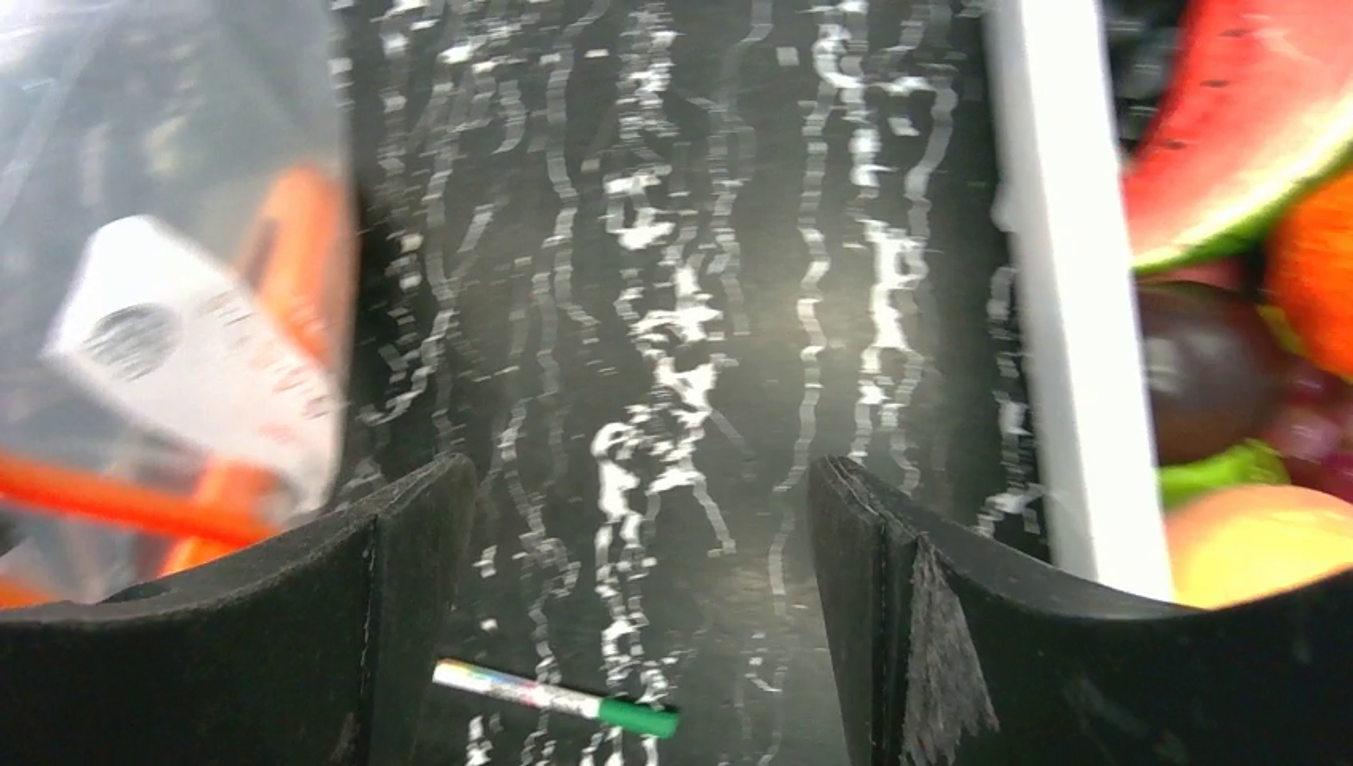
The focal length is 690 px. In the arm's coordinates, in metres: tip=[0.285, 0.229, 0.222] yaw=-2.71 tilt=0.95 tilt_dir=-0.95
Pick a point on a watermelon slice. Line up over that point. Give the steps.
Watermelon slice: pixel (1246, 139)
Spot straight below the gripper: (755, 443)
Offset right in the picture ≈ 0.169 m
Offset up in the picture ≈ 0.098 m
Picture right, in the arm's axes = (cos(yaw), sin(yaw)) = (cos(-2.71), sin(-2.71)) = (-0.908, -0.418)
Picture up, in the arm's axes = (-sin(yaw), cos(yaw)) = (0.418, -0.908)
Move = offset right * picture right + offset up * picture up = 0.169 * (-0.908, -0.418) + 0.098 * (0.418, -0.908) = (-0.112, -0.160) m
New position = tip + move = (0.285, 0.229) + (-0.112, -0.160) = (0.173, 0.069) m
Length of the move = sqrt((-0.112)^2 + (-0.160)^2) = 0.195 m
Already lined up (within 0.02 m)? 0.195 >= 0.02, so no
